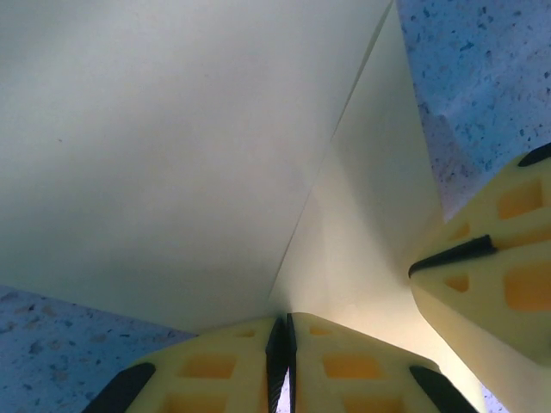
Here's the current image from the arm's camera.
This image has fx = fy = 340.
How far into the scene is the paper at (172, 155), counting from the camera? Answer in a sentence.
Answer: The paper at (172, 155) appears at a camera distance of 74 mm.
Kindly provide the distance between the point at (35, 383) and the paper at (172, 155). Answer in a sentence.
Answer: In the real scene, the point at (35, 383) and the paper at (172, 155) are separated by 58 mm, point to point.
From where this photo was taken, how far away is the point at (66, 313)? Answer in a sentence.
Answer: The point at (66, 313) has a depth from the camera of 72 mm.
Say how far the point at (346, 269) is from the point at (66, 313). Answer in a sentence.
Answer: The direct distance between the point at (346, 269) and the point at (66, 313) works out to 70 mm.
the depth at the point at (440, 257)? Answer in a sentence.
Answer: In this image, the depth of the point at (440, 257) is roughly 78 mm.
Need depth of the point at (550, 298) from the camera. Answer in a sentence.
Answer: The depth at the point at (550, 298) is 63 mm.
